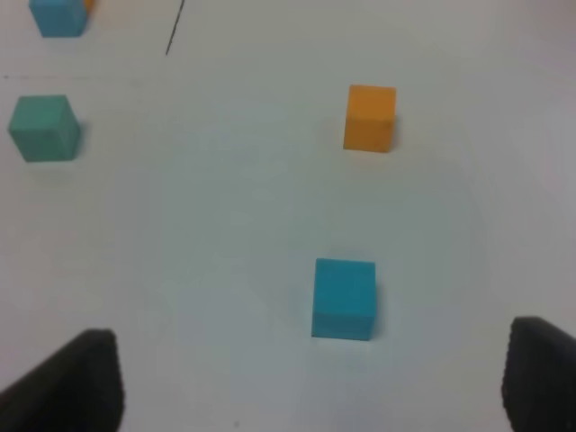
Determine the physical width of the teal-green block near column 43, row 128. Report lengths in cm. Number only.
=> 6.3
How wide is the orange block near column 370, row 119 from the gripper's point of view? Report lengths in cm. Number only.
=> 4.1
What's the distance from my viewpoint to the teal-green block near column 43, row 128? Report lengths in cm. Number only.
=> 45.7
